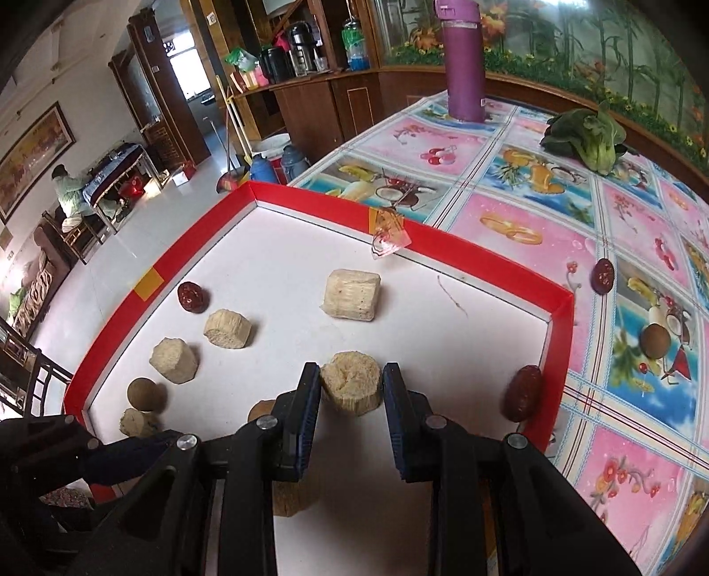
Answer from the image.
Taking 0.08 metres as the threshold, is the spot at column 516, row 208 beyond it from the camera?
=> Yes
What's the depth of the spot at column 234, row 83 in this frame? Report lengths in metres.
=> 1.250 metres
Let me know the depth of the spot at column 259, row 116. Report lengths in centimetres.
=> 154.5 centimetres
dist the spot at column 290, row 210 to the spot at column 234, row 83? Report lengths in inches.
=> 72.9 inches
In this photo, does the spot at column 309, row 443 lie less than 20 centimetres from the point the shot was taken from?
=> Yes
